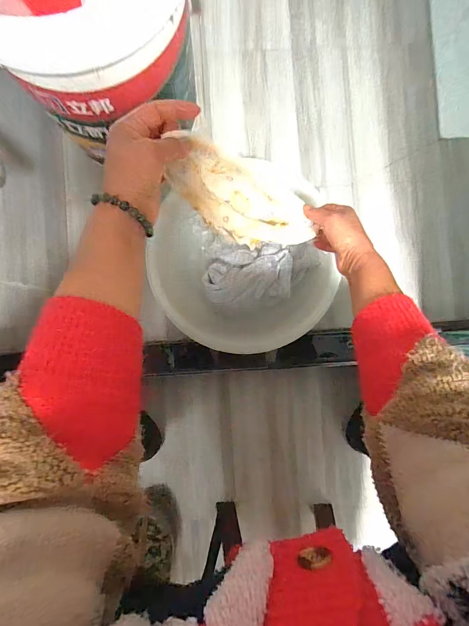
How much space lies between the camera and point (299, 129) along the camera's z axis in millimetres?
714

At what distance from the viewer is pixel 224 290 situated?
2.050 ft

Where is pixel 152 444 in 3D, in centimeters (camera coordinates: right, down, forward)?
(-16.3, 26.1, 66.5)

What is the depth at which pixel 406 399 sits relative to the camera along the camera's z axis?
0.901 feet

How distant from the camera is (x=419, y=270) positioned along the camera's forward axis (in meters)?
0.71

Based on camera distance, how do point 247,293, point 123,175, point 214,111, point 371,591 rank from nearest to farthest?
1. point 371,591
2. point 123,175
3. point 247,293
4. point 214,111

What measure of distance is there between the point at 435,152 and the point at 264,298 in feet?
1.65

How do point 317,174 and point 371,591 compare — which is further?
point 317,174

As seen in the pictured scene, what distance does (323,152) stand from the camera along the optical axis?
713 millimetres

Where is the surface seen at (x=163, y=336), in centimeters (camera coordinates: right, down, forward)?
(-14.1, 4.6, 66.3)

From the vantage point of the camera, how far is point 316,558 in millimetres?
239

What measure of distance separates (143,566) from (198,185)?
2.141ft

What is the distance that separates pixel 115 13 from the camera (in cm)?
35.8

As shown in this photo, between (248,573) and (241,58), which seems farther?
(241,58)

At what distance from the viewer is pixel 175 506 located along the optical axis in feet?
2.19

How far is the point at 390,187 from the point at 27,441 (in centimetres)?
77.1

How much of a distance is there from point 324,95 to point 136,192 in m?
0.62

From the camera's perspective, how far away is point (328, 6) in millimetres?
721

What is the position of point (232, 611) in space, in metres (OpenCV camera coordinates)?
(-0.001, 0.168, 0.188)

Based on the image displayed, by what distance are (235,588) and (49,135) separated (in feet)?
2.51

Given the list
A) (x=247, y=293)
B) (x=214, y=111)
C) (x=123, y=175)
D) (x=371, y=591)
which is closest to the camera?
(x=371, y=591)

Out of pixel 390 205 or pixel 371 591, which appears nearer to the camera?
pixel 371 591

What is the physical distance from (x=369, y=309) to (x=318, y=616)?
0.869 ft
